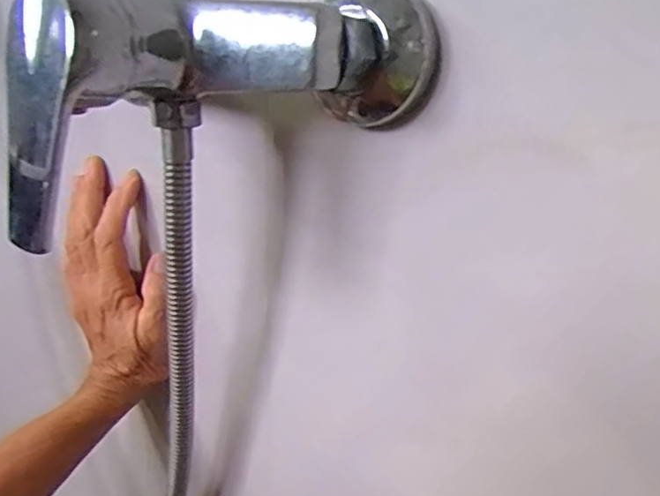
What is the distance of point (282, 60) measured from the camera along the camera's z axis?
0.736ft

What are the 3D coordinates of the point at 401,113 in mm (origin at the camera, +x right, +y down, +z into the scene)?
(32, -61, 259)

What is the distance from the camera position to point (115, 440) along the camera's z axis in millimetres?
443

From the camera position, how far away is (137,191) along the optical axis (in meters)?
0.37

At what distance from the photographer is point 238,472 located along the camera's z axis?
1.292ft

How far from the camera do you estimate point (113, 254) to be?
368 millimetres

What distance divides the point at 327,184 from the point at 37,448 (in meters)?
0.24

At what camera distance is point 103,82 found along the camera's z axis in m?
0.22

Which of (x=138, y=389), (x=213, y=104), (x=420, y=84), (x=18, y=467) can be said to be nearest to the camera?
(x=420, y=84)

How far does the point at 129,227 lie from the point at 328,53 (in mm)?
212

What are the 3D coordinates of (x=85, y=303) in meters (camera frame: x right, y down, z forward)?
(-0.161, 0.036, 0.381)

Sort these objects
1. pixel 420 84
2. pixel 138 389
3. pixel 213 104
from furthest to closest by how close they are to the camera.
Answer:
1. pixel 138 389
2. pixel 213 104
3. pixel 420 84

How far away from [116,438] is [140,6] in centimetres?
34.4

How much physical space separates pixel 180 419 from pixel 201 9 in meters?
0.23

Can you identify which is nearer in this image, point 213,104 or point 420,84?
point 420,84

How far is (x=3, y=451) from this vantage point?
0.35m

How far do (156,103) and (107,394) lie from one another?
0.673ft

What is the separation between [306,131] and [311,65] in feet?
0.20

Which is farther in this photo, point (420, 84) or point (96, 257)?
point (96, 257)

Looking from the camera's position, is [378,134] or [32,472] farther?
[32,472]

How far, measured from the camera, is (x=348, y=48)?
0.738 feet

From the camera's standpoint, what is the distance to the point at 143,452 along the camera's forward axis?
451 mm

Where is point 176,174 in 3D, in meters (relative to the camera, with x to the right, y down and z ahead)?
(-0.074, -0.035, 0.277)
